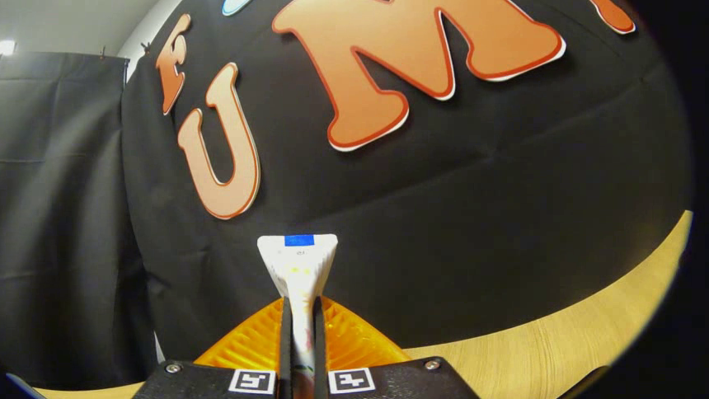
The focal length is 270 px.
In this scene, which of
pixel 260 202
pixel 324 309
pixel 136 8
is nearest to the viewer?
pixel 324 309

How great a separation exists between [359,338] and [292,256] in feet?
0.238

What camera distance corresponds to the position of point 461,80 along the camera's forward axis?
26.1 centimetres

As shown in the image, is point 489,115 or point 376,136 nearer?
point 489,115

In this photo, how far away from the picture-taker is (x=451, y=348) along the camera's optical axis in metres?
0.325

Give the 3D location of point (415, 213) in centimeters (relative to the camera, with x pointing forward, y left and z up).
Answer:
(32.2, -7.6, -1.9)

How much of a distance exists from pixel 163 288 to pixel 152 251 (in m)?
0.128

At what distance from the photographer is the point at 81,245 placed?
41.6cm

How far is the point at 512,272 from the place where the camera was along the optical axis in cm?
28.0

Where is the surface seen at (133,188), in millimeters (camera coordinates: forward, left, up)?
(591, 654, 27)

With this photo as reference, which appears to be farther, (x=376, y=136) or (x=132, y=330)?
(x=132, y=330)

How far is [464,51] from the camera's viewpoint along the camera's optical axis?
0.807ft

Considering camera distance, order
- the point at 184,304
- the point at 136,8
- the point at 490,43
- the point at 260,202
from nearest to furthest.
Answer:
the point at 490,43 → the point at 260,202 → the point at 184,304 → the point at 136,8

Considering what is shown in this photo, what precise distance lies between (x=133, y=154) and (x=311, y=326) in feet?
2.797

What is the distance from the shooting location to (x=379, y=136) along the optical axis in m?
0.320

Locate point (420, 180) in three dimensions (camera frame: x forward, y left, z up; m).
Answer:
(0.311, -0.080, 0.024)

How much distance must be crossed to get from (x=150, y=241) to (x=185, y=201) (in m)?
0.197

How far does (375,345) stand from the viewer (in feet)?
0.302

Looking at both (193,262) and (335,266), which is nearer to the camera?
(335,266)

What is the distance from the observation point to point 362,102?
31.9 cm

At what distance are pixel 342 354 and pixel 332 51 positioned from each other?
1.249ft

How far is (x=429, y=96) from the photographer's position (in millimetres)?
281

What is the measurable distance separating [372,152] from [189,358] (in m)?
0.814
